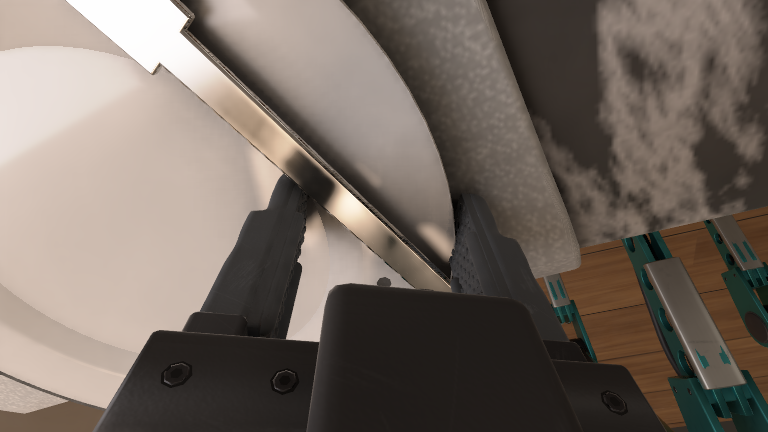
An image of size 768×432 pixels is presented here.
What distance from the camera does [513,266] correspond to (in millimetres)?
116

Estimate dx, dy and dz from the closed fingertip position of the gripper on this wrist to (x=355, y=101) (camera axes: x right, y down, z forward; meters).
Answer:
(-0.008, -0.035, -0.037)

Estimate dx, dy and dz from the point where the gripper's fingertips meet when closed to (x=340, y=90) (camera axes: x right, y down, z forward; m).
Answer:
(-0.013, -0.038, -0.038)

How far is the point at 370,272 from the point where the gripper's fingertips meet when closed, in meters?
0.03

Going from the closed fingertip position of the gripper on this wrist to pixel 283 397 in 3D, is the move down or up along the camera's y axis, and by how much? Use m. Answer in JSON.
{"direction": "down", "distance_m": 0.032}

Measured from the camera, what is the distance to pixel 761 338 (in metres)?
0.68

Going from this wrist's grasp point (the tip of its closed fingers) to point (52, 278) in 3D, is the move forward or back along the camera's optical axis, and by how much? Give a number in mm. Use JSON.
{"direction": "forward", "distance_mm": 27}

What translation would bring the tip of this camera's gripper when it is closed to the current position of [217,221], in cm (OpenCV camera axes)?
(-7.1, 0.4, 0.4)

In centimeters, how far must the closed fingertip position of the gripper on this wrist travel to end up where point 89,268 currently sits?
14.5

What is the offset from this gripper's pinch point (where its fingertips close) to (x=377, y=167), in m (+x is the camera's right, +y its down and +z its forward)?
(-0.001, -0.016, -0.023)

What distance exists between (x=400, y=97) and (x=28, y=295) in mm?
216

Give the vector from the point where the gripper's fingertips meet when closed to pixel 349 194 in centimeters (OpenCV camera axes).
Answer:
(-1.1, -0.6, -2.6)

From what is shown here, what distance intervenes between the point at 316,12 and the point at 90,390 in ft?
0.84

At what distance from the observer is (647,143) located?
150mm

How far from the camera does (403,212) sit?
146mm

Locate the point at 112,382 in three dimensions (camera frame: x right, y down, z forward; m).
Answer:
(-0.160, 0.098, 0.220)

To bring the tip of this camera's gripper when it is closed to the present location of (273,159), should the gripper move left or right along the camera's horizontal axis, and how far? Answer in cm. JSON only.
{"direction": "left", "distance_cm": 3.6}

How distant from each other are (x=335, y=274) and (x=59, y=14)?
0.13 meters

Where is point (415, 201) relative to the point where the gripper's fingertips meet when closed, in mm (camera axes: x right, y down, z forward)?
(13, -4, -16)

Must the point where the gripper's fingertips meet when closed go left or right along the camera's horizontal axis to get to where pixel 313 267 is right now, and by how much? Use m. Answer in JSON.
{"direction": "left", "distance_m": 0.032}
